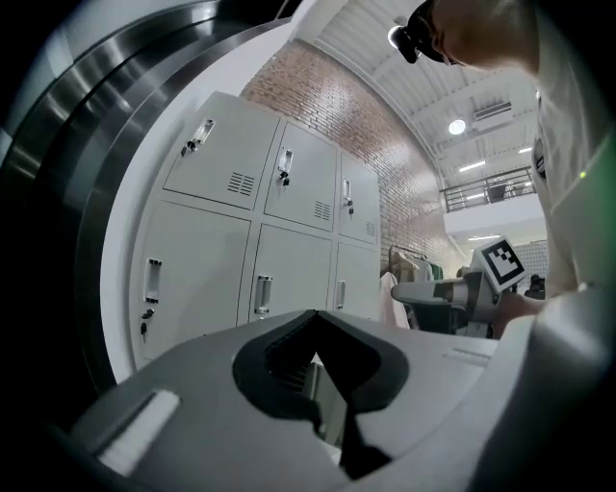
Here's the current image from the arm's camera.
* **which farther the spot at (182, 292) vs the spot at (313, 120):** the spot at (313, 120)
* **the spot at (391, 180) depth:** 65.1 in
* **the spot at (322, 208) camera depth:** 19.0 in
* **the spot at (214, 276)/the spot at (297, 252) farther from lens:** the spot at (297, 252)
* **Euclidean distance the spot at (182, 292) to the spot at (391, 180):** 85.6 in
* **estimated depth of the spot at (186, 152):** 10.5 in
